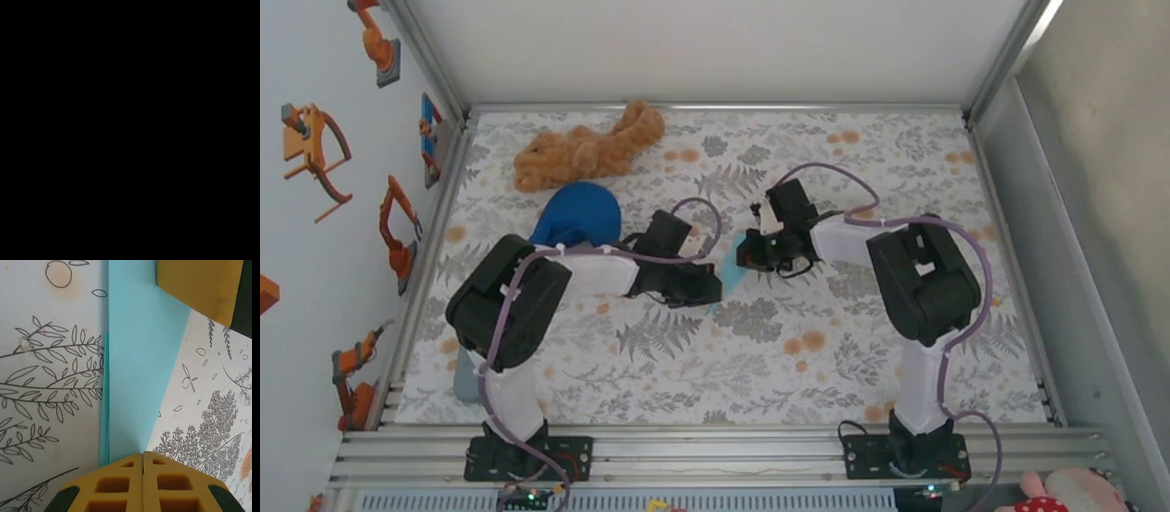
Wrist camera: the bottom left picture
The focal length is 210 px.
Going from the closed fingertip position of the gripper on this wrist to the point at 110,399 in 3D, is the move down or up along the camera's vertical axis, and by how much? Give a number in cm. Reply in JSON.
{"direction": "up", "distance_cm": 2.9}

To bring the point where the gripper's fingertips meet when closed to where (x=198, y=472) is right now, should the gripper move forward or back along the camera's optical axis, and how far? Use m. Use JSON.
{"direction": "back", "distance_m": 0.023}

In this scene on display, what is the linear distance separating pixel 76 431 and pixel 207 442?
100 millimetres

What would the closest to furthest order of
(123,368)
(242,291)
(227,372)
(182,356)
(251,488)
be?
(242,291) → (123,368) → (182,356) → (227,372) → (251,488)

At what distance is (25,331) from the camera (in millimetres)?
64

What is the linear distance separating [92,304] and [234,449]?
16.5 cm

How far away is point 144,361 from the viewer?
9.3cm

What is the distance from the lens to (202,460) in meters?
0.14

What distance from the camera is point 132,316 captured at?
0.09 meters

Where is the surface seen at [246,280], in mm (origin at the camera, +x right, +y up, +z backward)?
(36, 32, -60)

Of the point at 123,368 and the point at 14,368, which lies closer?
the point at 14,368

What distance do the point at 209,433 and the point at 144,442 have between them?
0.06 meters

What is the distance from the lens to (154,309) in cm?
9.1

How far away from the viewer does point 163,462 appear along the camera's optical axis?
0.08m

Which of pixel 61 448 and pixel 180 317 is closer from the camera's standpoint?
pixel 61 448

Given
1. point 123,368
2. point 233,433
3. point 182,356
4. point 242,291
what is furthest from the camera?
point 233,433

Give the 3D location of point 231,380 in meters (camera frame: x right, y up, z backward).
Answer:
(0.077, 0.004, -0.146)

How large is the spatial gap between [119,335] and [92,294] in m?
0.02

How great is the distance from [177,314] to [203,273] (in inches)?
1.31

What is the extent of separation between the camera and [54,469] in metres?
0.08

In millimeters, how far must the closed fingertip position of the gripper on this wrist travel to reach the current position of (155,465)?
18

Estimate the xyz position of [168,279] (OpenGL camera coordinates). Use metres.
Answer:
(0.017, 0.043, -0.082)

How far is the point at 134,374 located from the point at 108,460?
39 mm

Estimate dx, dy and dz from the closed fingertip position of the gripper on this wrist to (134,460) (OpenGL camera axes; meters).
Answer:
(-0.005, 0.005, 0.011)

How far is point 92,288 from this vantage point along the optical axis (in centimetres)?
7.4

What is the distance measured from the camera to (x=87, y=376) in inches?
3.08
